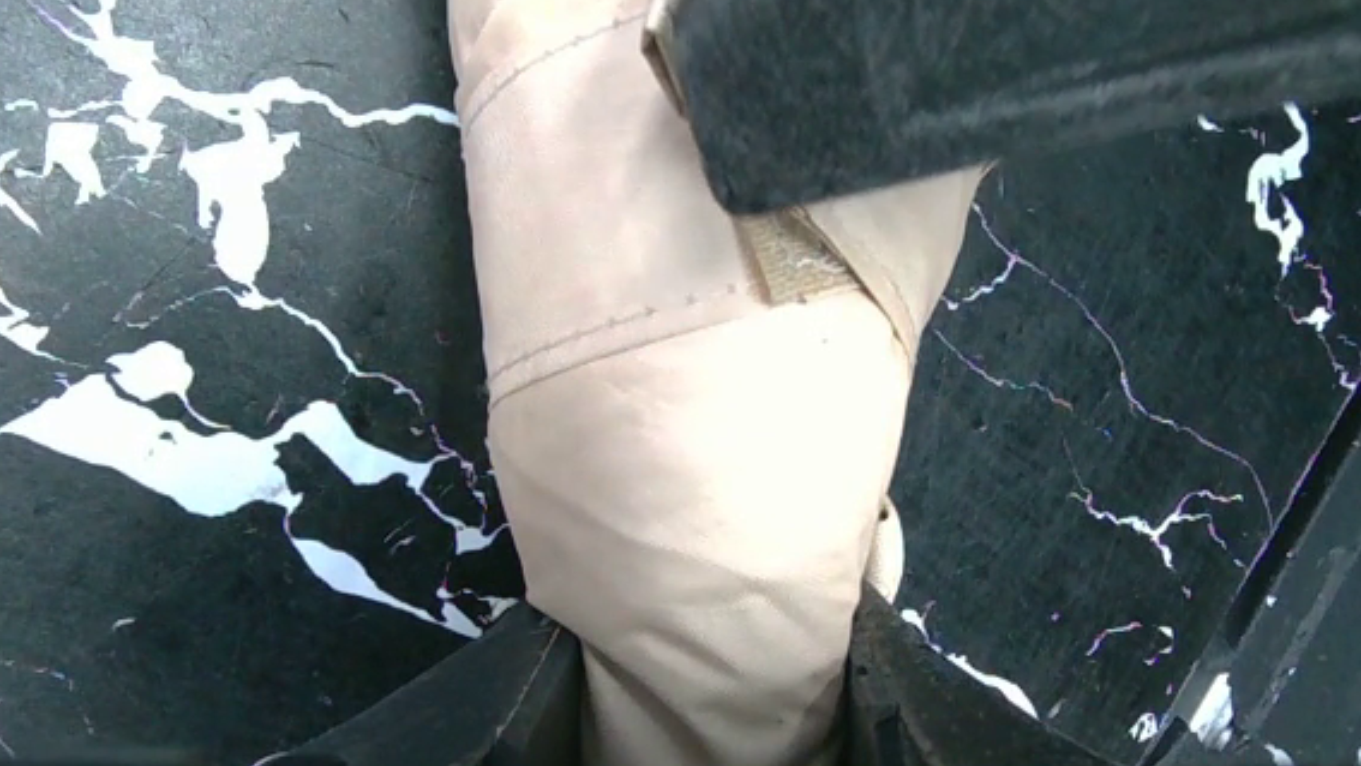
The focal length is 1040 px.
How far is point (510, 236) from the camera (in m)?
0.102
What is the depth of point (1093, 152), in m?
0.178
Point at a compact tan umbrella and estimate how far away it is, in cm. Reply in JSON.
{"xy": [699, 334], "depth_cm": 9.5}
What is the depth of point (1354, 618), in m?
0.231
